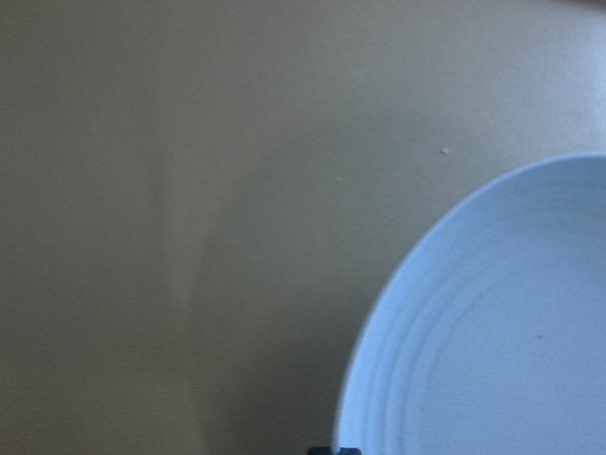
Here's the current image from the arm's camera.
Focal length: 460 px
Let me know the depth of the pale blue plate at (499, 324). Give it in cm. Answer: 19.7
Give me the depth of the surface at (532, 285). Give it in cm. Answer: 20.1
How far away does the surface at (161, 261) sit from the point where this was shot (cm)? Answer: 20.6
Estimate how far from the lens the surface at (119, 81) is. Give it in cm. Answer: 20.8
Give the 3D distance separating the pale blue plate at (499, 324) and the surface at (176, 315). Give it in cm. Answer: 14.0
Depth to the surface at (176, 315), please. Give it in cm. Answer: 20.6
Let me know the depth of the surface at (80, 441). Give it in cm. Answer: 19.0
